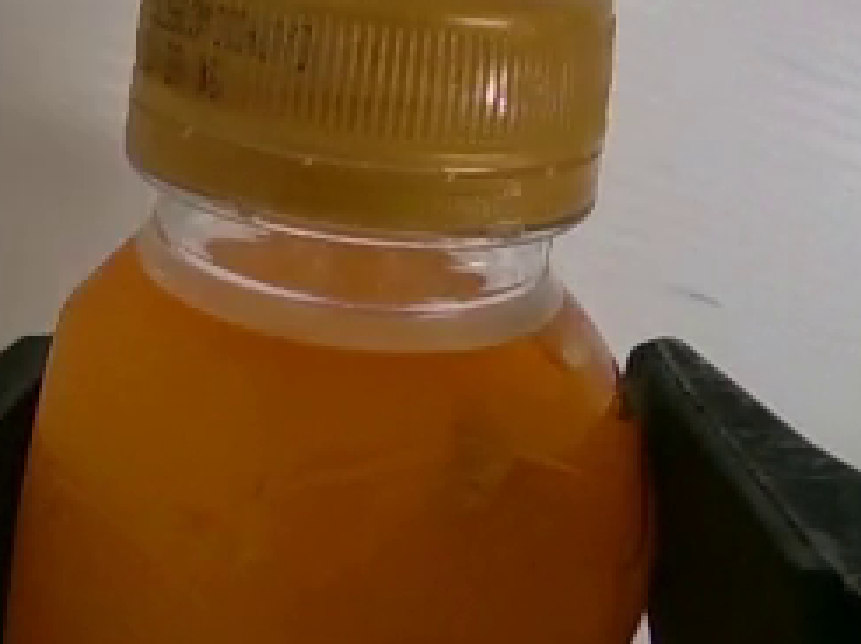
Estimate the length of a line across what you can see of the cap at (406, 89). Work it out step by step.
Actual span ≈ 4.0 cm
Edge pixels: (137, 51), (608, 119)
Apparent span = √((608 − 137)² + (119 − 51)²) = 476 px
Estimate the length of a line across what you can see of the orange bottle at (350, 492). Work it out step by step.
Actual span ≈ 5.4 cm
Edge pixels: (28, 469), (650, 515)
Apparent span = √((650 − 28)² + (515 − 469)²) = 624 px
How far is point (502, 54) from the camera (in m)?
0.11
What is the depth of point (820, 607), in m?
0.08
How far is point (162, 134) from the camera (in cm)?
11.2
